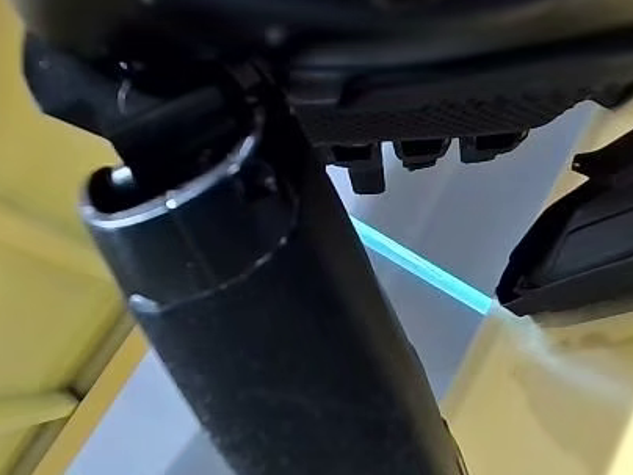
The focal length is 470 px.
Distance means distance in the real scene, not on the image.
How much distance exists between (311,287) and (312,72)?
0.027 metres

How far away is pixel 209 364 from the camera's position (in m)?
0.064

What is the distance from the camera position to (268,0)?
5.1cm

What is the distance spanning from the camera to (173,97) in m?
0.058

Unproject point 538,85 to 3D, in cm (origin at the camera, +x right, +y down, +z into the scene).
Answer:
(2.9, -2.0, 6.1)

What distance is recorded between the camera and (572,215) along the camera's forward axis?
0.448m

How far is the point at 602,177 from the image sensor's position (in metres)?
0.405

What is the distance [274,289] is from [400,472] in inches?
1.56

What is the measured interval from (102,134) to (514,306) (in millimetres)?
442

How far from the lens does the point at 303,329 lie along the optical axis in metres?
0.063

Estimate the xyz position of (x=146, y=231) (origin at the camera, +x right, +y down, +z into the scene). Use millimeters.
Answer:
(-20, -1, 58)

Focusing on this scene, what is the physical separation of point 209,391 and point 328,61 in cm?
4.6

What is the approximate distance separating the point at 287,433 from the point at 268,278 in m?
0.025

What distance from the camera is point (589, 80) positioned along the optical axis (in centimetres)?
6.0

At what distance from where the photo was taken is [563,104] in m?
0.069

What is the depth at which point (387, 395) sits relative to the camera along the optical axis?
0.069m

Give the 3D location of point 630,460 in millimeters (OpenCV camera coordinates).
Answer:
(173, 122, 239)

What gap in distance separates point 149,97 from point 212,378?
3.6 cm
